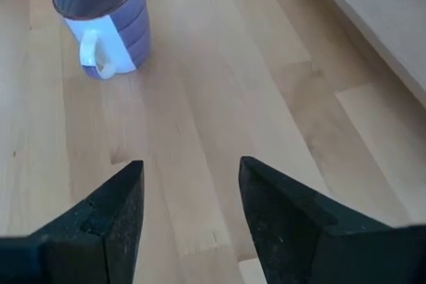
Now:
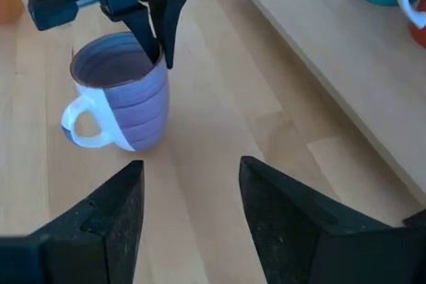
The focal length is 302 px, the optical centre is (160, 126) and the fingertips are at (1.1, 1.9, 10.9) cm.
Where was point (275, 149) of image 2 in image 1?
[300, 99]
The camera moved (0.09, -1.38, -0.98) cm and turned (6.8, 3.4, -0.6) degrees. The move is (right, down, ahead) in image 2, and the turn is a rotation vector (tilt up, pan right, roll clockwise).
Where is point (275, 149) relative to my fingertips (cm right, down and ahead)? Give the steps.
In image 1: (300, 99)
Lens distortion: small
Corrected for the turn = (300, 99) rotated by (-6.8, -3.4, 0.6) degrees = (278, 136)
Parallax in y = 136 - 149 = -13 px
Pixels from centre = 136 - 126 = 10 px
Depth = (focal length · move down - pixels from centre · move ahead) / parallax = (302 · (-1.38) - 10 · (-0.98)) / (-13) = (-416.76 - (-9.8)) / (-13) = -406.96 / (-13) = 31.3 cm
Right of the camera = (x - centre x) · depth / focal length = (275 - 160) · 31.3 / 302 = 11.9 cm
Down from the camera = (y - centre y) · depth / focal length = (149 - 126) · 31.3 / 302 = 2.4 cm
Offset = (right, down, depth) - fingertips = (11.9, 2.4, 31.3) - (1.1, 1.9, 10.9) = (10.8, 0.5, 20.4) cm
Between the fingers? no
